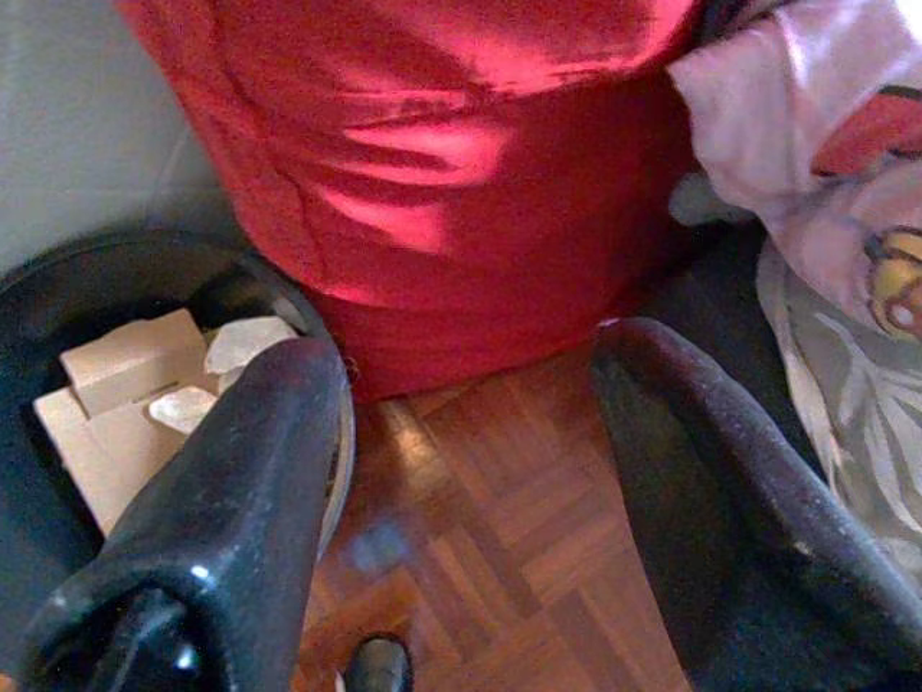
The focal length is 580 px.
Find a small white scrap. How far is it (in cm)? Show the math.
Position in the image: (180, 410)
Endpoints: (170, 426), (191, 387)
Apparent span = √((191 − 170)² + (426 − 387)²) = 44 px
Physical span ≈ 3.8 cm
Depth = focal length × physical span / apparent span = 580 × 3.8 / 44 = 50.1 cm
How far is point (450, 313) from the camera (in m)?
0.455
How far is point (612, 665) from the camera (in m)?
0.644
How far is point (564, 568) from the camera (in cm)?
66.1
